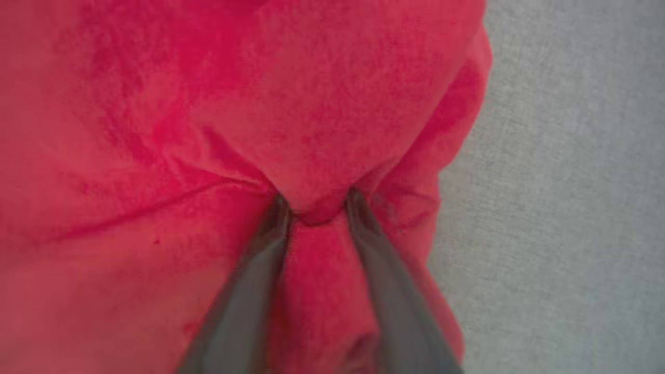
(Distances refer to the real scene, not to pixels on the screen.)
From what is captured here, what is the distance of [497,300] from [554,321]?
3.3cm

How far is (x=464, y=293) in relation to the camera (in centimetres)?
10.9

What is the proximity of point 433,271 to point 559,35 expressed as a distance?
0.110 metres

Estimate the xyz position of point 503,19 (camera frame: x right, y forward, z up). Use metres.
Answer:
(0.068, 0.097, 0.063)

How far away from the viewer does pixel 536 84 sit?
10.0cm

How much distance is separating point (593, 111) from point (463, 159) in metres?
0.062

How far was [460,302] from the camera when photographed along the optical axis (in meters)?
0.109

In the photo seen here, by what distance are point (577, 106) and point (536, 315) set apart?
9.4cm

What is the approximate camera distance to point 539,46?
0.098 meters

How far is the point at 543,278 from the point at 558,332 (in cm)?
3.2

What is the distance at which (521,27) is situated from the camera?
97 mm

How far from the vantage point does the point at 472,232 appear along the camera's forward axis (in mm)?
105

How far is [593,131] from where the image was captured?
103 millimetres

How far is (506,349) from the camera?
0.114 meters

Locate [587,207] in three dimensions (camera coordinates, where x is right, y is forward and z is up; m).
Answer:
(0.113, 0.107, -0.013)

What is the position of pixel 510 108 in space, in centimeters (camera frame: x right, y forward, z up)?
(7.2, 10.0, 2.8)

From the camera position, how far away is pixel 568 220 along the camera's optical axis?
0.107 m

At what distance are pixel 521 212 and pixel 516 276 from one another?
0.029 metres
